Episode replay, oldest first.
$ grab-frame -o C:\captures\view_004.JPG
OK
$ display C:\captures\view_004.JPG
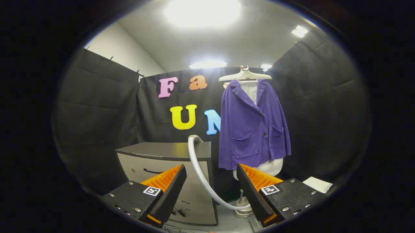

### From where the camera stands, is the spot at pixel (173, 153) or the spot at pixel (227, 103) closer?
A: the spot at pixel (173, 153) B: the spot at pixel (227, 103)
A: the spot at pixel (173, 153)

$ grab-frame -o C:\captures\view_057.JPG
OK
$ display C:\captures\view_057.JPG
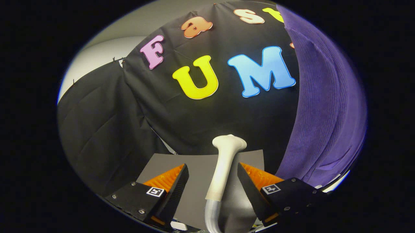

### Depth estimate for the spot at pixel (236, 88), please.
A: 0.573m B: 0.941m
A: 0.573m

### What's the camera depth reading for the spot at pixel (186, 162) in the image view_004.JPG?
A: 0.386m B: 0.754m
A: 0.386m

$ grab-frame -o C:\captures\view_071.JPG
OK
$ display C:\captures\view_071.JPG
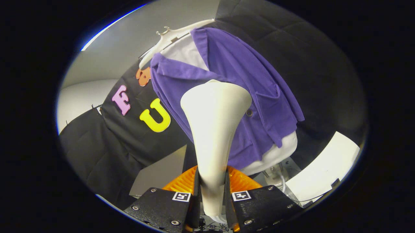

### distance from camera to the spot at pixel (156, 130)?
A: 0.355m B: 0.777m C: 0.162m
B: 0.777m

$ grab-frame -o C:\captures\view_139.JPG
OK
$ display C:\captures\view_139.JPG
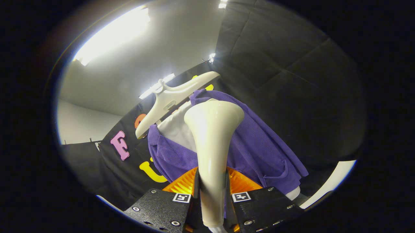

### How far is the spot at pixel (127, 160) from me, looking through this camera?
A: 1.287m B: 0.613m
B: 0.613m

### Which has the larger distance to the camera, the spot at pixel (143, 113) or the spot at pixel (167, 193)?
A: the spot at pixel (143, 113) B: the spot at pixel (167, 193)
A: the spot at pixel (143, 113)

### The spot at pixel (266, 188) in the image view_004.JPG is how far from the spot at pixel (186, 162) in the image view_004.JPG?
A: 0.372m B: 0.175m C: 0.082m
A: 0.372m

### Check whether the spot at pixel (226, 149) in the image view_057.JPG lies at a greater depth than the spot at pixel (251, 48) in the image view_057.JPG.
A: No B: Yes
A: No

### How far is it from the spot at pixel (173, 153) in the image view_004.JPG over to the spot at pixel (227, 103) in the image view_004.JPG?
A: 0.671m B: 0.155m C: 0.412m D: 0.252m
C: 0.412m

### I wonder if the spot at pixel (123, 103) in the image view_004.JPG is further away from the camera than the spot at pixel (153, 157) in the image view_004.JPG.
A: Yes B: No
A: Yes

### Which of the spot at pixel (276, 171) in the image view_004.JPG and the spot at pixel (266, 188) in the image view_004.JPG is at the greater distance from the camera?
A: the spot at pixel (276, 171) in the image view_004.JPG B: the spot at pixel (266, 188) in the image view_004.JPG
A: the spot at pixel (276, 171) in the image view_004.JPG

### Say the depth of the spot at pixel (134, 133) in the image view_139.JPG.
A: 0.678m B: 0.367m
A: 0.678m

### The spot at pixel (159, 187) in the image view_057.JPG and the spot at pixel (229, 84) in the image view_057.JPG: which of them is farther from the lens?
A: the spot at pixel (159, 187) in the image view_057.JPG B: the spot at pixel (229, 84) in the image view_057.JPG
B: the spot at pixel (229, 84) in the image view_057.JPG

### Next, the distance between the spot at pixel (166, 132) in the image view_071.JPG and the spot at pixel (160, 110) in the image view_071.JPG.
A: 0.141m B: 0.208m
B: 0.208m

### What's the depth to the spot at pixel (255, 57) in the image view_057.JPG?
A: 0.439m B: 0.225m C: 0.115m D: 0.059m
A: 0.439m

